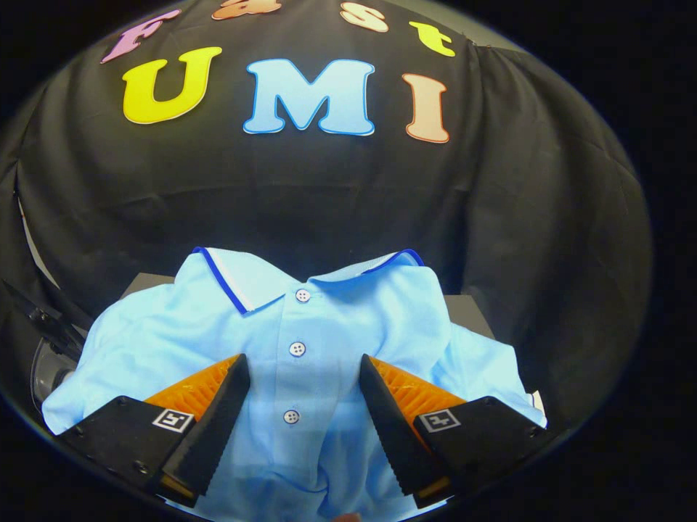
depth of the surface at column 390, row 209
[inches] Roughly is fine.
29in
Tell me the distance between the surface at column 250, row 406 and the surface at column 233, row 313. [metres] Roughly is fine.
0.08m
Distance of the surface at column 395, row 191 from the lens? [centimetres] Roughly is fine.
70cm
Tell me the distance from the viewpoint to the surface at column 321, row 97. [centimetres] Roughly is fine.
49cm
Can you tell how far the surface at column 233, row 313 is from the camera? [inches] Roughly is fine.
6in
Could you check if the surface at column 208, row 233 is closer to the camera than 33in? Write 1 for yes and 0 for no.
1
